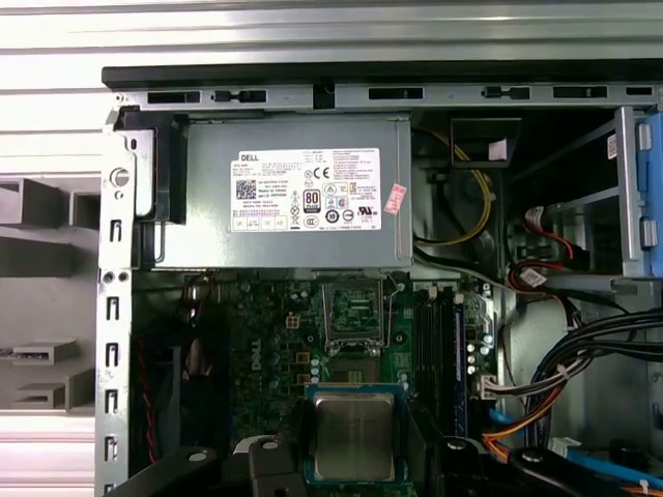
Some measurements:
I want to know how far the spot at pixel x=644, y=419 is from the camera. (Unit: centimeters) The spot at pixel x=644, y=419 sits 35.1 centimetres from the camera.
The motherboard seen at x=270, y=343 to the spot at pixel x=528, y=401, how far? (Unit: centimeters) The motherboard seen at x=270, y=343 and the spot at pixel x=528, y=401 sit about 20.3 centimetres from each other.
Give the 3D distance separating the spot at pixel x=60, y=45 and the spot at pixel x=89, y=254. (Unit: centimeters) In the real scene, the spot at pixel x=60, y=45 and the spot at pixel x=89, y=254 are separated by 20.4 centimetres, point to point.
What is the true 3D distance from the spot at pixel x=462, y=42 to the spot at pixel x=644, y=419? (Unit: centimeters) The direct distance between the spot at pixel x=462, y=42 and the spot at pixel x=644, y=419 works out to 37.2 centimetres.
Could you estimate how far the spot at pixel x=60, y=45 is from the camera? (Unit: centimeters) The spot at pixel x=60, y=45 sits 38.5 centimetres from the camera.
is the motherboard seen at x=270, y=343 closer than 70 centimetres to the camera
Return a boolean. true
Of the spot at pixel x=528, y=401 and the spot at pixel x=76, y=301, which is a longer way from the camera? In this photo, of the spot at pixel x=528, y=401 and the spot at pixel x=76, y=301, the more distant one is the spot at pixel x=76, y=301.
